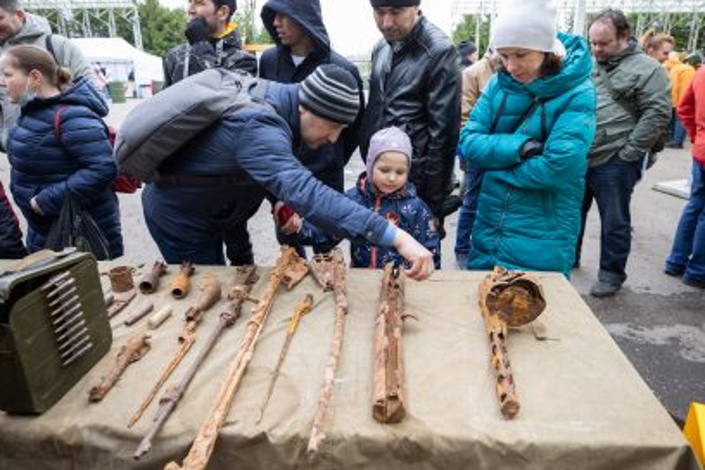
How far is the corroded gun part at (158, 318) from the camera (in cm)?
171.3
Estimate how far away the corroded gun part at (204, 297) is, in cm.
182.3
